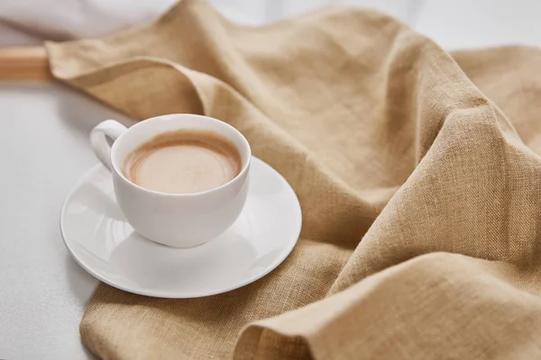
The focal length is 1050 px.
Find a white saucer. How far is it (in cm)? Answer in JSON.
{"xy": [181, 265], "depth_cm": 62.1}
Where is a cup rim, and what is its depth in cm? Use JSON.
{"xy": [187, 193], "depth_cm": 60.5}
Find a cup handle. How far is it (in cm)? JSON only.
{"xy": [102, 139], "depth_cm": 67.3}
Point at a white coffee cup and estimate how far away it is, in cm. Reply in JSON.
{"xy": [171, 207], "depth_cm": 60.1}
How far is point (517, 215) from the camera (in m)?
0.605
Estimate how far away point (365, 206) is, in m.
0.676
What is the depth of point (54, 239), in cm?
64.8
